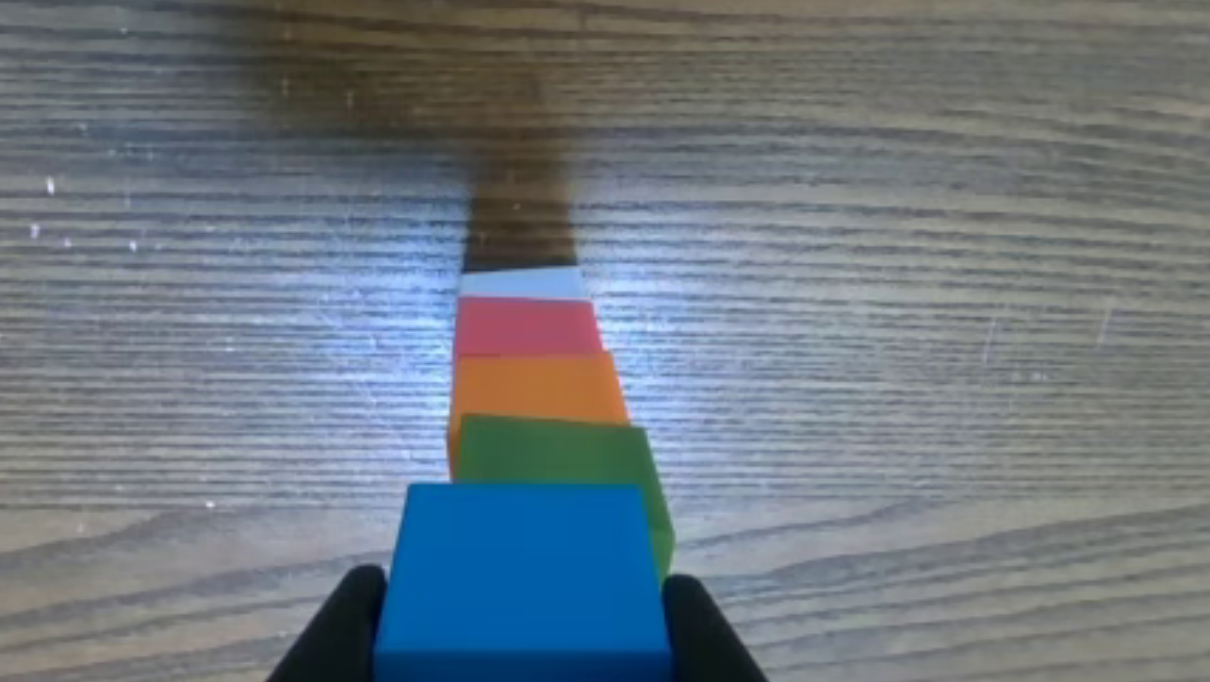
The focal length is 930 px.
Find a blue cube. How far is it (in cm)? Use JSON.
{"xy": [518, 652], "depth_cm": 7.8}
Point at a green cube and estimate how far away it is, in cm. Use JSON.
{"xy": [575, 454], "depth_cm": 12.2}
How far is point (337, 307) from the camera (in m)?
0.205
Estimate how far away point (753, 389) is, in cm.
21.5
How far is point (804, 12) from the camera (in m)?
0.184
